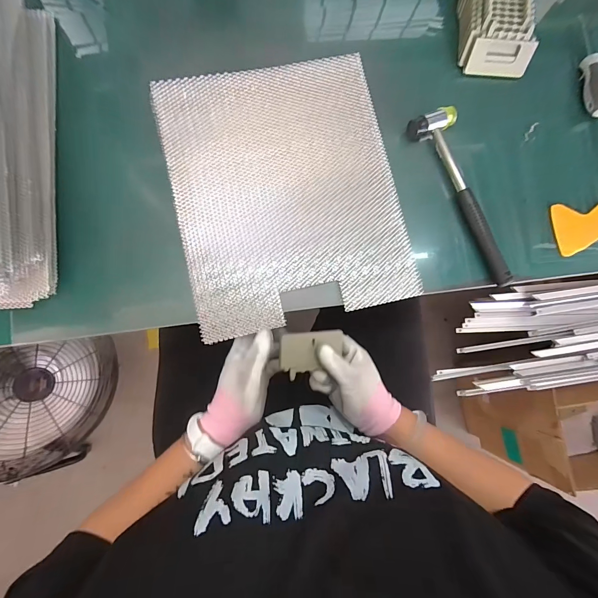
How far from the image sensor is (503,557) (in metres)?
0.22

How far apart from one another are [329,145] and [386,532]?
0.42 metres

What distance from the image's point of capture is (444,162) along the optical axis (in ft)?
1.42

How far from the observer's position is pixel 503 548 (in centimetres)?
23.0

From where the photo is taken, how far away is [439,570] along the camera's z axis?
0.723ft

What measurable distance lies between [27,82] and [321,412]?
513 mm

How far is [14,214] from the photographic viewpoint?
0.33 meters

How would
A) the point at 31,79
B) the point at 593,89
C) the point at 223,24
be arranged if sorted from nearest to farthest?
the point at 31,79 → the point at 593,89 → the point at 223,24

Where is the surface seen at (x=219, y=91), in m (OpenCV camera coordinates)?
(-0.101, -0.264, 0.420)

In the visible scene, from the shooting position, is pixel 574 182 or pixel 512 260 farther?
pixel 512 260

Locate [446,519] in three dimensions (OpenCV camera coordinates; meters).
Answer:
(0.107, 0.161, 0.240)

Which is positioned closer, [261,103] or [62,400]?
[261,103]

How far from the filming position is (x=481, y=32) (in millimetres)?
424

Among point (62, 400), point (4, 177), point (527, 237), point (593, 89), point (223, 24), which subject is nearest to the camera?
point (4, 177)

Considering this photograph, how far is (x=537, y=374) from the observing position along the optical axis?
2.019 feet

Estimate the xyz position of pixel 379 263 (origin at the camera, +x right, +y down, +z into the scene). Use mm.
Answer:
(103, -46, 419)

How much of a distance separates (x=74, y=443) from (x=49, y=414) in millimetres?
117

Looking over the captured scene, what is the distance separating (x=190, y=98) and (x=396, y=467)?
47.2 cm

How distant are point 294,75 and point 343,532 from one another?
506 millimetres

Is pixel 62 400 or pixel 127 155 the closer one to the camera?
pixel 127 155

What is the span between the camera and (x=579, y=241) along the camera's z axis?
1.454ft

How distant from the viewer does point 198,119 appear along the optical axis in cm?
41.5

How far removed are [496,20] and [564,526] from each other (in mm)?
573
